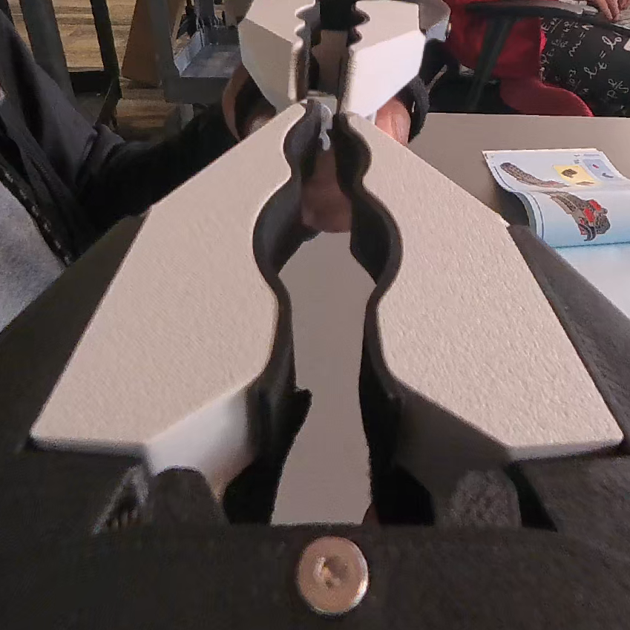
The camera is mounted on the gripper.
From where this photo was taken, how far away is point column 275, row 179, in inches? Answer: About 4.1 inches from the camera.
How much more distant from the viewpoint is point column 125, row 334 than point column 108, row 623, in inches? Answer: Close to 1.0 inches.
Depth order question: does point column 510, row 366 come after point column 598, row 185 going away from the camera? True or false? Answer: false
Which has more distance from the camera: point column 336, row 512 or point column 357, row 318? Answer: Farther: point column 357, row 318
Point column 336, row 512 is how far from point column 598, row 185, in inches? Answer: roughly 14.5 inches
